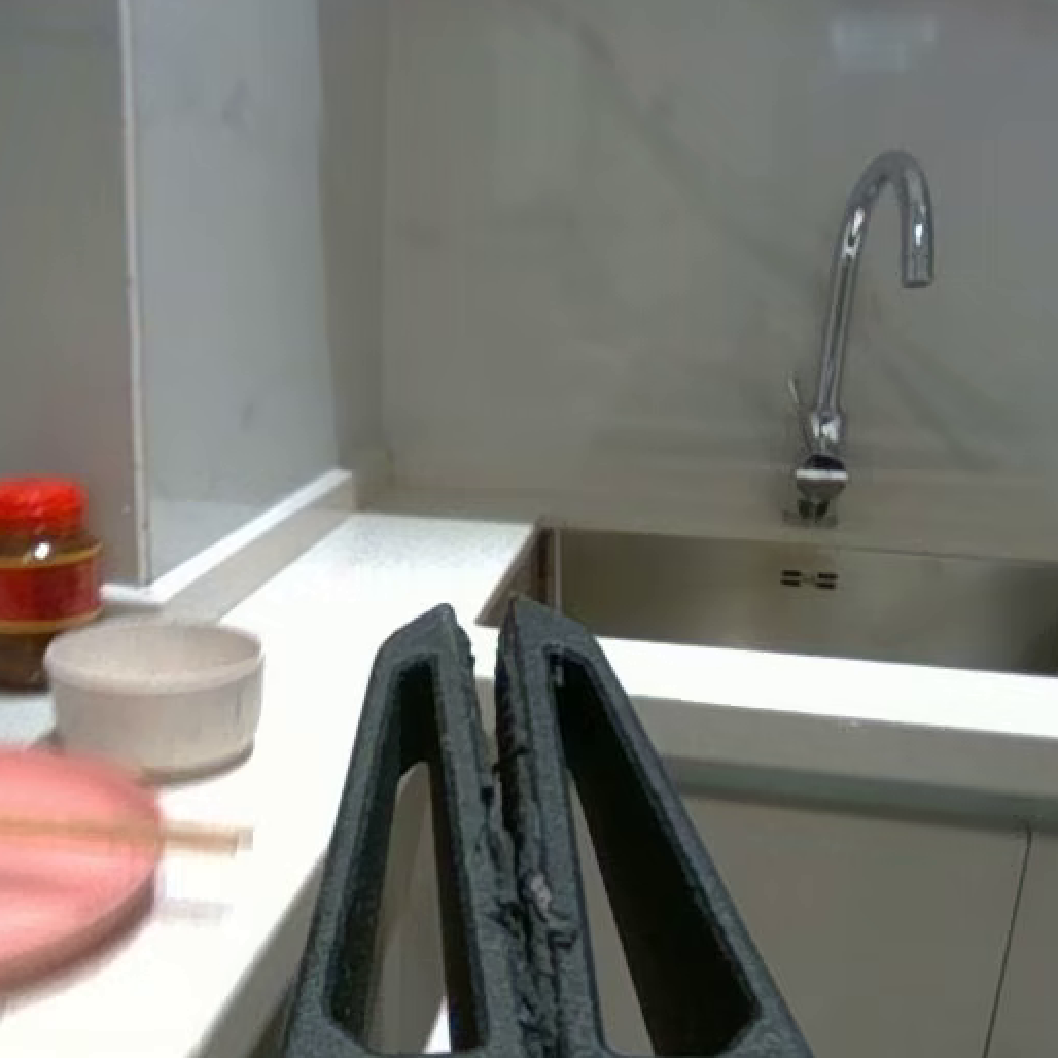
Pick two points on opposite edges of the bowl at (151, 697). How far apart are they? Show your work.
Physical span ~ 10.8 cm
Edge pixels: (52, 697), (262, 697)
Apparent span = 262 - 52 = 210 px
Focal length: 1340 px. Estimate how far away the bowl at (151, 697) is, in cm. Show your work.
Distance from the camera = focal length * physical span / apparent span = 1340 * 10.8 / 210 = 68.9 cm
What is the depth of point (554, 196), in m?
1.321
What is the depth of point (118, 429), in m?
0.836
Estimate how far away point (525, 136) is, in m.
1.308
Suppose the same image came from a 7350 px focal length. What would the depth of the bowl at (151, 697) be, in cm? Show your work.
Distance from the camera = focal length * physical span / apparent span = 7350 * 10.8 / 210 = 378.0 cm
